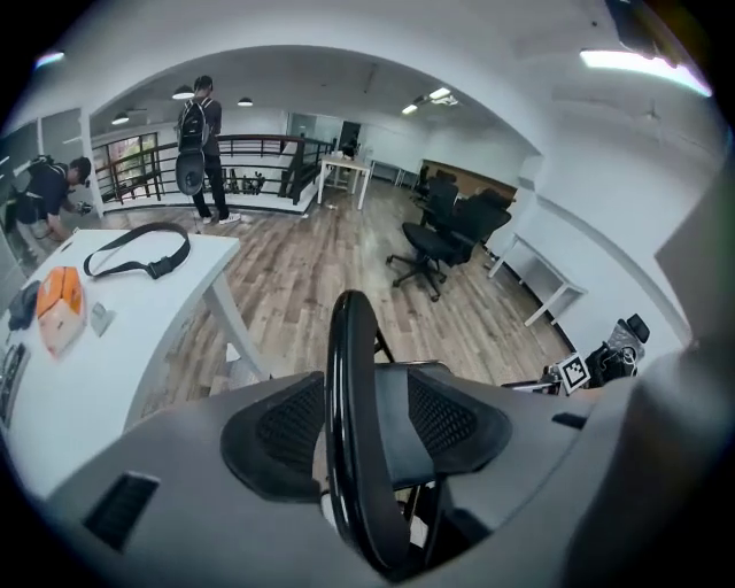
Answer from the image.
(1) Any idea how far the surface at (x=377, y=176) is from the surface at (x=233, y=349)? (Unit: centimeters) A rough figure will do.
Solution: Roughly 720 centimeters
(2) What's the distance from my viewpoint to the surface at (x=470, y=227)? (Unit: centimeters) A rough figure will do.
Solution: Roughly 138 centimeters
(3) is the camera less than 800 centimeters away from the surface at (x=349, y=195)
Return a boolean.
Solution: True
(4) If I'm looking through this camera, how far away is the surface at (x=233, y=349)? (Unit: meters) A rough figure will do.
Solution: Roughly 0.81 meters
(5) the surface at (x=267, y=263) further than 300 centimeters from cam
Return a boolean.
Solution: False
